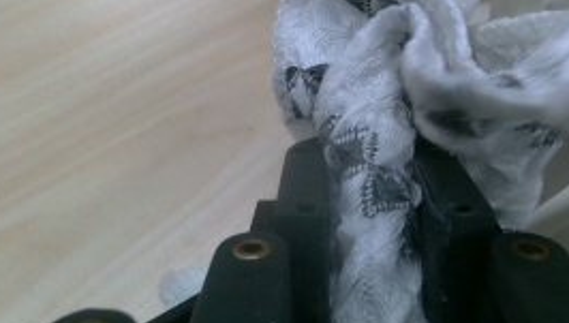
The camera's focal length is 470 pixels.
the point at (185,1)/the point at (413,140) closer to camera: the point at (413,140)
the bunched patterned cloth near (381,93) depth (from camera): 9.4 centimeters
the point at (240,219) camera range: 17.8 centimeters
the point at (163,103) camera depth: 20.0 centimeters
the point at (127,11) depth from viewpoint: 22.1 centimeters
the point at (247,5) camera distance: 22.6 centimeters
the point at (93,95) distance from lens: 20.0 centimeters
distance the bunched patterned cloth near (381,93) to the point at (163,103): 12.7 centimeters
